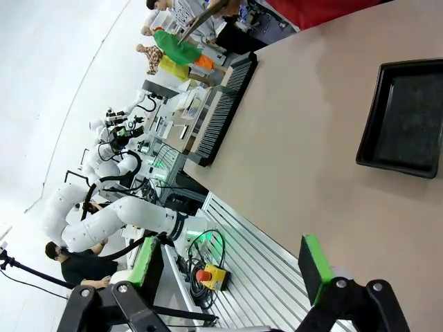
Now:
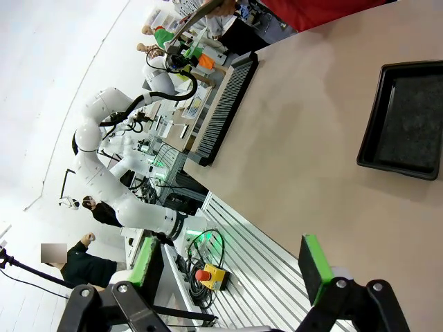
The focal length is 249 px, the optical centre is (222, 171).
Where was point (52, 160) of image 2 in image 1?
[53, 162]
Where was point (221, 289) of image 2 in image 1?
[221, 289]
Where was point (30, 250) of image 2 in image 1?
[31, 251]
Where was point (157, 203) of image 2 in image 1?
[157, 204]
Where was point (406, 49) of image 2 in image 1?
[405, 48]
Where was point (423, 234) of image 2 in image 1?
[423, 233]
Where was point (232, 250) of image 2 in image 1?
[233, 250]
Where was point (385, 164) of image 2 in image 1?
[384, 163]
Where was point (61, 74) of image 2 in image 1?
[61, 75]
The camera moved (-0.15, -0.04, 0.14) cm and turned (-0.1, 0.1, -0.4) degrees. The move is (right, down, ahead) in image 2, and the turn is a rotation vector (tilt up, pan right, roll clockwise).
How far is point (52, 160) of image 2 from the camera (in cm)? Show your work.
Same point in image 1: (53, 162)
Lens distortion: too large to triangulate
Depth ≈ 467.0 cm
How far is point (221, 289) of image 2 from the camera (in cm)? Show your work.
Same point in image 1: (221, 289)
Lens distortion: too large to triangulate
Depth ≈ 80.8 cm
